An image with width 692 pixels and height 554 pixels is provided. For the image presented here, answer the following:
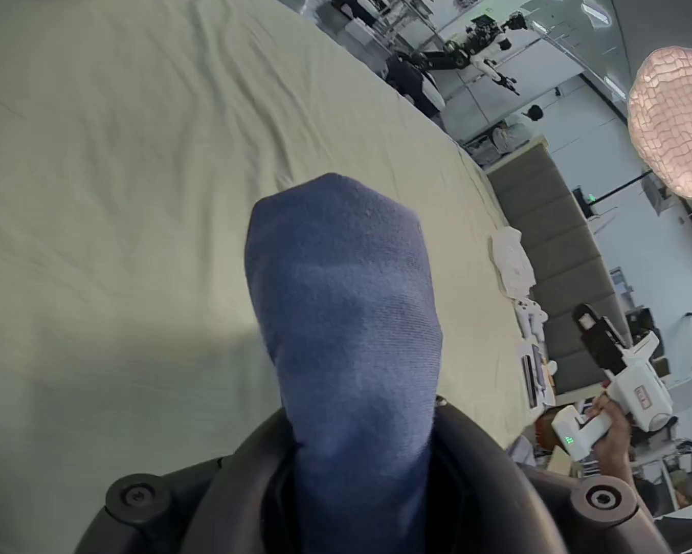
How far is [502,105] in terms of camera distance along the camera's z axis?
94.12 inches

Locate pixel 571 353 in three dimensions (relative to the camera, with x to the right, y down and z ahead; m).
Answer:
(0.875, 0.321, 0.888)

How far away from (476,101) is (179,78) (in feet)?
11.374

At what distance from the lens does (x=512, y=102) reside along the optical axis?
2284mm

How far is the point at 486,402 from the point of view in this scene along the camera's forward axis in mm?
491

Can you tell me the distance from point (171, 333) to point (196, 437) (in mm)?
85

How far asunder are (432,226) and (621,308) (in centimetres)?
91.1

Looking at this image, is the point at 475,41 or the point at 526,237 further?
the point at 475,41

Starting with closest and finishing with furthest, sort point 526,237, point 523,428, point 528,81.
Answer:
point 523,428
point 526,237
point 528,81

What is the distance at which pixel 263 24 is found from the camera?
0.468 m

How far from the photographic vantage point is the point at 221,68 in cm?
33.7

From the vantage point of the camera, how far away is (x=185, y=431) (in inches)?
7.35

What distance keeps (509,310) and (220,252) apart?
2.643 feet

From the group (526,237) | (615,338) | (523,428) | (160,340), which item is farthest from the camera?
(526,237)

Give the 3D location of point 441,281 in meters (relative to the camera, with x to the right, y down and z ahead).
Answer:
(0.183, 0.009, 0.540)

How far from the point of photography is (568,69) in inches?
69.28

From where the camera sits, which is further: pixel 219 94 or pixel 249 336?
pixel 219 94

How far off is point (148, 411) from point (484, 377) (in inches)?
22.07

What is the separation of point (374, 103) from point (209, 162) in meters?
0.564

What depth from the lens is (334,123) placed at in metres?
0.493

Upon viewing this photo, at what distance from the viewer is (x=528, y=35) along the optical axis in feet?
7.276

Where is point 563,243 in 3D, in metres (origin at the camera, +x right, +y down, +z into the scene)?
(0.912, -0.131, 0.984)
